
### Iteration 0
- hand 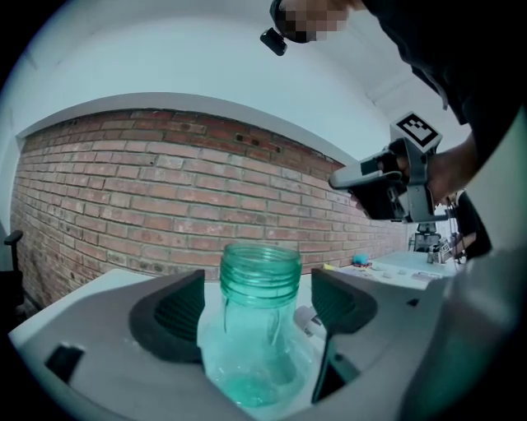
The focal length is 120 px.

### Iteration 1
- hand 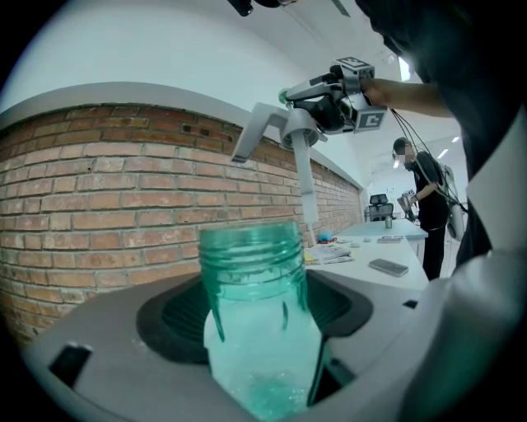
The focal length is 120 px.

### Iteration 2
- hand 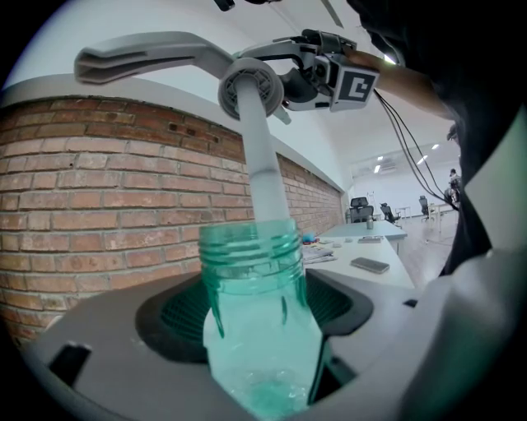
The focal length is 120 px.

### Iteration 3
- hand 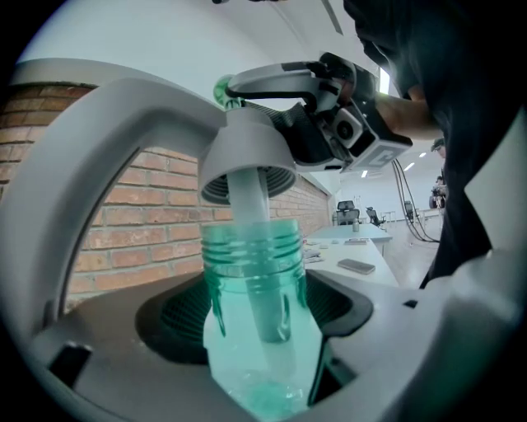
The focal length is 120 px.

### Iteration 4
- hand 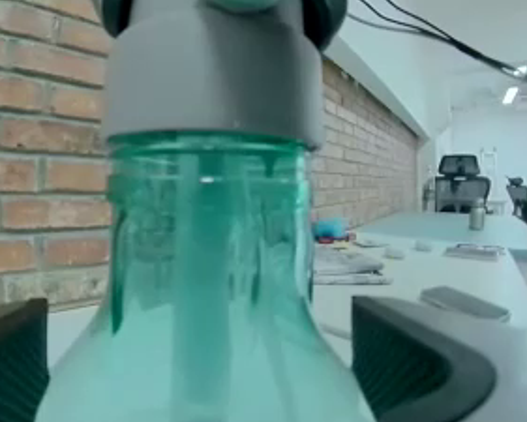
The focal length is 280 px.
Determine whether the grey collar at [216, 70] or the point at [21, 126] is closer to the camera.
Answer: the grey collar at [216, 70]
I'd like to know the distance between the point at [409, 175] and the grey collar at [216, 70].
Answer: 266.8 cm
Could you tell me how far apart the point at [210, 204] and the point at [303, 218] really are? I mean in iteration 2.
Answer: 78.1 cm
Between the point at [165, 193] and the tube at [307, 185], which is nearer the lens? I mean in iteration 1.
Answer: the tube at [307, 185]
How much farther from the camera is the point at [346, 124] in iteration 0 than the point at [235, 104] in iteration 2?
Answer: 47.9 cm
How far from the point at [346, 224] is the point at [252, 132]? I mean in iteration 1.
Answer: 174.1 cm
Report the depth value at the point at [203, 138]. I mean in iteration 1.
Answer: 44.2 cm
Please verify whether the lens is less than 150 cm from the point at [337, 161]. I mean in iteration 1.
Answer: yes
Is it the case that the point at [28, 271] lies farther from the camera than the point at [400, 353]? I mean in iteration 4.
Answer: yes
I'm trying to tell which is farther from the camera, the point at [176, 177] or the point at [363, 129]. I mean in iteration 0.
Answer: the point at [363, 129]
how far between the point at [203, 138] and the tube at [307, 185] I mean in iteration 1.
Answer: 47.4 cm
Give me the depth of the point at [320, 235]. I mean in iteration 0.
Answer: 63.0 cm
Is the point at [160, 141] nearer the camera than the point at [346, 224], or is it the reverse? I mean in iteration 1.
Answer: the point at [160, 141]
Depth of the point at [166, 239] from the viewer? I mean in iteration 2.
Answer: 33.0 cm
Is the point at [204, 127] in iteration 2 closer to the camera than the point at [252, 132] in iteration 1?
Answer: no
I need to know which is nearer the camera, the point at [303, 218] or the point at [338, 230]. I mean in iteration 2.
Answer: the point at [303, 218]
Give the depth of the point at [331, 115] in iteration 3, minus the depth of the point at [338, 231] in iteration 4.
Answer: -87.3 cm
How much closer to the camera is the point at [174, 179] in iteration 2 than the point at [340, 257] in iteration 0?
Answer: 31.5 cm
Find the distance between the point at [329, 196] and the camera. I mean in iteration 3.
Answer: 266.2 cm
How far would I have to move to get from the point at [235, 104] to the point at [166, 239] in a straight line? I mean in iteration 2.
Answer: 40.3 cm
